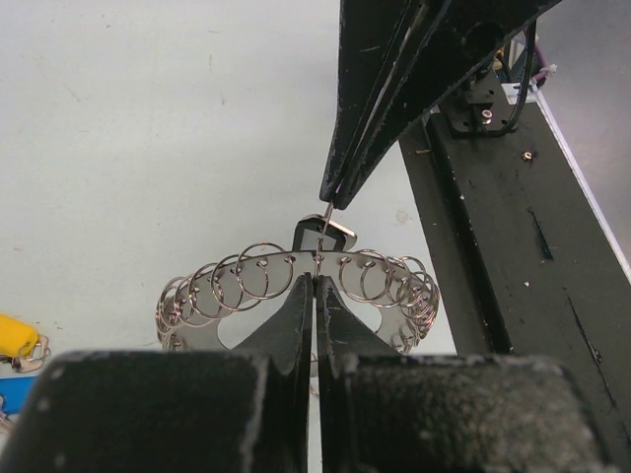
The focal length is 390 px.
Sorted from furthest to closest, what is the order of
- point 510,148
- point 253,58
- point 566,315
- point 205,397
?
point 253,58 > point 510,148 > point 566,315 > point 205,397

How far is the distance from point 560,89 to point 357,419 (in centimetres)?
49.2

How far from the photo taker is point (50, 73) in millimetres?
376

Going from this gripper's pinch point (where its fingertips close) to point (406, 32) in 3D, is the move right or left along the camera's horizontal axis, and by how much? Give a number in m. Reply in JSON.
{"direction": "right", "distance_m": 0.023}

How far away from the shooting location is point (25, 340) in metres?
0.259

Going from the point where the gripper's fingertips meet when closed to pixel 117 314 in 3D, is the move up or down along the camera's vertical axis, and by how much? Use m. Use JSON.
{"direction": "down", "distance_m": 0.037}

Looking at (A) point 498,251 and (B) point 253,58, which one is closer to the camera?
(A) point 498,251

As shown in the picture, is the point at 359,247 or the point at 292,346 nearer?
the point at 292,346

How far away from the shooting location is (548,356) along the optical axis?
28.4cm

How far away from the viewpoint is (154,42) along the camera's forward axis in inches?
15.89

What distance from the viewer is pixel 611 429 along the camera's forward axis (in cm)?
26.3

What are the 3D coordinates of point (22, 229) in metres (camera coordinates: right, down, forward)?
(-0.235, -0.008, 0.302)

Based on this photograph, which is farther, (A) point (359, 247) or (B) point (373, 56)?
(A) point (359, 247)

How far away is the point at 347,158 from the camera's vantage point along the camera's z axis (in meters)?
0.127

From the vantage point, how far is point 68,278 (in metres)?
0.287

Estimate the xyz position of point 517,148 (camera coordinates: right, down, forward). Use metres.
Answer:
(0.191, -0.088, 0.368)

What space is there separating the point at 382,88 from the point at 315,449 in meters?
0.098

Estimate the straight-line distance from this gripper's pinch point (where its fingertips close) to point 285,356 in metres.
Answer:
0.073

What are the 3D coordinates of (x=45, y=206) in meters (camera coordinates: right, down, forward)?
(-0.224, -0.027, 0.312)

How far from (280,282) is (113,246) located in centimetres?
20.6

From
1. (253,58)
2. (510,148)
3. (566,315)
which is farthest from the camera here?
(253,58)

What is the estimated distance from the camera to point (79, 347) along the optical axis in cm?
26.6

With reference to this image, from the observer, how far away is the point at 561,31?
0.458 meters

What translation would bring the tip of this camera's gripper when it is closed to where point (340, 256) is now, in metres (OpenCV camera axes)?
(0.011, -0.011, 0.006)

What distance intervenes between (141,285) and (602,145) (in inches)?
17.56

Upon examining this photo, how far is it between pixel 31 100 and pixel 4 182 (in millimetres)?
93

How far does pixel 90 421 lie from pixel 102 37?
483mm
